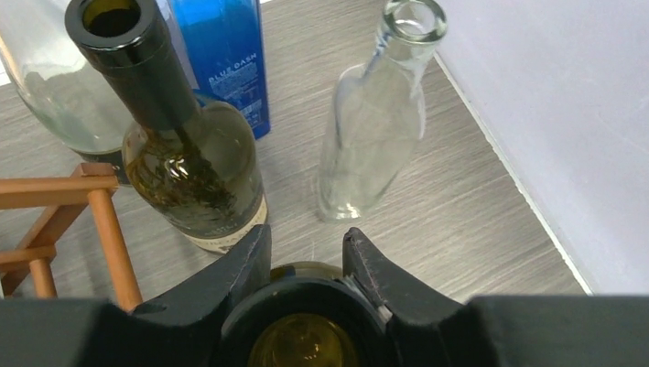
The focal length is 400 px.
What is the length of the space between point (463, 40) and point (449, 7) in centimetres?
4.3

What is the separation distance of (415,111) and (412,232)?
21.1 cm

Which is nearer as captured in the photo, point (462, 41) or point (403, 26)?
point (403, 26)

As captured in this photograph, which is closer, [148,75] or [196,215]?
[148,75]

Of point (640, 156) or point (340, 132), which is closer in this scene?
point (340, 132)

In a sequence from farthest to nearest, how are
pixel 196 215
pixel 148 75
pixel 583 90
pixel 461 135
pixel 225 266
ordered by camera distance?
1. pixel 461 135
2. pixel 583 90
3. pixel 196 215
4. pixel 148 75
5. pixel 225 266

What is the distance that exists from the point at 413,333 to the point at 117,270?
0.21m

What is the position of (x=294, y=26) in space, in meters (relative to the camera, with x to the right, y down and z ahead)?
(-0.038, -0.194, 0.489)

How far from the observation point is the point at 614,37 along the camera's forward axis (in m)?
0.32

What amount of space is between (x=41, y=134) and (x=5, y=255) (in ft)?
0.64

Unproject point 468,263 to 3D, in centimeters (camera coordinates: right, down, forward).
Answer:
(14.5, 8.1, 40.4)

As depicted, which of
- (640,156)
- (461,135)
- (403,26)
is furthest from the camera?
(461,135)

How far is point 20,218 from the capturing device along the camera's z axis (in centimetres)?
38.2

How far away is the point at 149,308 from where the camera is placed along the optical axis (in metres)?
0.07

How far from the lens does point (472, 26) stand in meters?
0.45

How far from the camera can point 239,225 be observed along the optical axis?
271 millimetres

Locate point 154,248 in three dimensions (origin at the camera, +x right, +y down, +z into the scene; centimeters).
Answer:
(-16.8, 6.4, 38.3)

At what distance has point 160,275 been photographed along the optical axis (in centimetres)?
37.4

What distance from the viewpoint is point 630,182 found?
0.35 metres

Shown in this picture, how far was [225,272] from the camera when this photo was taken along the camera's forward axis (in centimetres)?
9.7

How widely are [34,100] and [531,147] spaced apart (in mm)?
454

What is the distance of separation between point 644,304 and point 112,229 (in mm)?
250

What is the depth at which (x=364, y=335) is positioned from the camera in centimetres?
7.5
